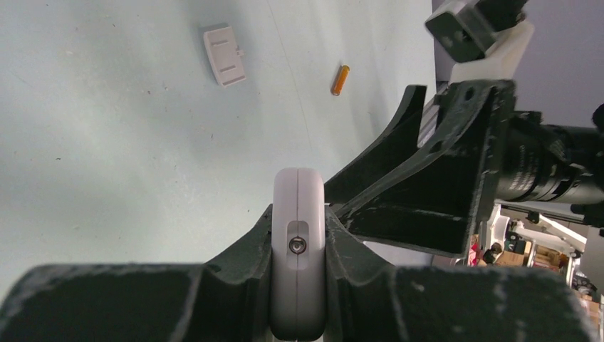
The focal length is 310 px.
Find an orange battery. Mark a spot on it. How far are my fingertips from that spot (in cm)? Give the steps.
Where the fingertips would meet: at (301, 210), depth: about 14.9 cm
Orange battery: at (338, 85), depth: about 41.1 cm
Forward = object depth - fingertip depth = 41.1 - 14.9 = 26.2 cm
Right of the fingertips: about 4.8 cm
Down from the fingertips: about -13.5 cm
Total distance = sqrt(forward^2 + right^2 + down^2) = sqrt(26.2^2 + 4.8^2 + (-13.5)^2) = 29.9 cm
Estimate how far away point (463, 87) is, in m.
0.173
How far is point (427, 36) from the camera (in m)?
0.617
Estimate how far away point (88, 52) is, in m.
0.207
